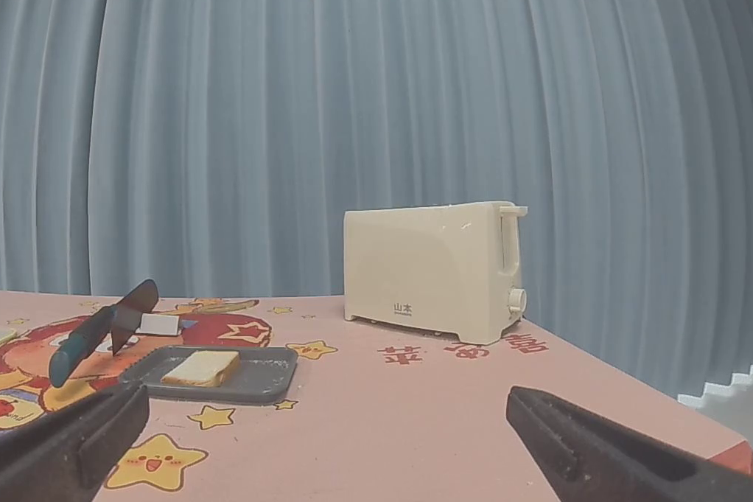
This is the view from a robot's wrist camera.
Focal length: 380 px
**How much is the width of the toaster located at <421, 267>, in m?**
Around 0.150 m

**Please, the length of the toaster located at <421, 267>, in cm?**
Around 23.4 cm

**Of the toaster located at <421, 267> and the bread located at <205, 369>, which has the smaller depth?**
The bread

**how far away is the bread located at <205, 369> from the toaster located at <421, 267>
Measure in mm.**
Around 267 mm

